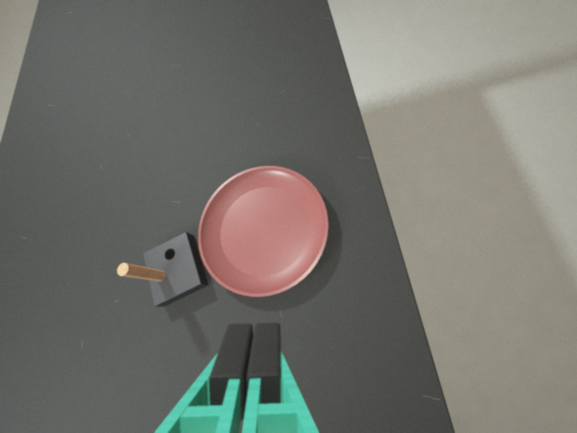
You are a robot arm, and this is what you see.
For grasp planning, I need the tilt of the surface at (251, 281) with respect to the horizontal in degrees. 28°.
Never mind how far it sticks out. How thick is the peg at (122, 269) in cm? 1.4 cm.
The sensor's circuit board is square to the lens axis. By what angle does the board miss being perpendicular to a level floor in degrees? 68°.
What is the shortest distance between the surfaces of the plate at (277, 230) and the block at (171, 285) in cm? 0.9 cm.
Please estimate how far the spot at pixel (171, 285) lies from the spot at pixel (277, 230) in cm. 15.8 cm.
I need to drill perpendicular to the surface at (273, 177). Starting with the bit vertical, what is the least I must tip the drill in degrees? 31°.
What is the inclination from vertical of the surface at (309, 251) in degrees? 62°.
